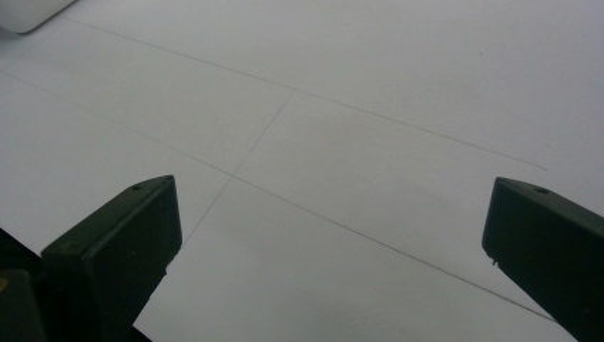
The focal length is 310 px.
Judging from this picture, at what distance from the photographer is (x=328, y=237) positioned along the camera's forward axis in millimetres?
194

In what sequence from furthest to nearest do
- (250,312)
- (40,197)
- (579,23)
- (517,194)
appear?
(579,23) → (40,197) → (250,312) → (517,194)

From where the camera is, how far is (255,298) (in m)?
0.180

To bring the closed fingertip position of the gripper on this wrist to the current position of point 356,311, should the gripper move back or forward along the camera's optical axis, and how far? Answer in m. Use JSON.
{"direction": "forward", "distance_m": 0.059}

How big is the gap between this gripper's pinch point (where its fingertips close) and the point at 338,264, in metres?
0.089

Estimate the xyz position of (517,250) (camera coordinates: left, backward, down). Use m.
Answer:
(-0.057, -0.081, 0.021)

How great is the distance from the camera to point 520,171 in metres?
0.202

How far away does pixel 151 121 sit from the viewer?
0.857 ft

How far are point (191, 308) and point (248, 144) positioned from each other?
11.8 cm

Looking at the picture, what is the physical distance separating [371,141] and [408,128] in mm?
30

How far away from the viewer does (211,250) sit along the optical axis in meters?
0.198

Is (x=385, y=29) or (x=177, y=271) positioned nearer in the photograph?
(x=177, y=271)

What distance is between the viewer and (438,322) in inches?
6.45

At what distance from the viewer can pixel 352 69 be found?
26.6 cm

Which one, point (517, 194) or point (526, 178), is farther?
point (526, 178)

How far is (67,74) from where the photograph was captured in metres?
0.307

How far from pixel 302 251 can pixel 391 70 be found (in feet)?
0.553

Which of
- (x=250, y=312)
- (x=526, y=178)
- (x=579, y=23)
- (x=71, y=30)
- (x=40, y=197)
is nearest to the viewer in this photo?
(x=250, y=312)

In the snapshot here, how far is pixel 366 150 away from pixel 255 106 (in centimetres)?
9.9

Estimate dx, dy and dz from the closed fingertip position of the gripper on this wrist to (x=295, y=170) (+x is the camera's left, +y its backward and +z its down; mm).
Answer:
(13, -109, -7)

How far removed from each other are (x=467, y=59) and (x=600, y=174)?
4.92 inches

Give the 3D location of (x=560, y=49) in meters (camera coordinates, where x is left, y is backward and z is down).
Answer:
(-0.212, -0.252, -0.099)

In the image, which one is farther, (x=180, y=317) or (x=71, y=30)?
(x=71, y=30)

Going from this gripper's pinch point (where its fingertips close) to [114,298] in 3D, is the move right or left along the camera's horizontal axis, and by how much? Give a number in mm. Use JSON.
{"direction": "left", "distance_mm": 48}

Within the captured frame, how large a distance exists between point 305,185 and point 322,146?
35mm

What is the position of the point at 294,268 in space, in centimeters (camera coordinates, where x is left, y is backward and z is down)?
(0.4, -18.7, 5.9)

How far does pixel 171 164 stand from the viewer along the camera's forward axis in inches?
9.29
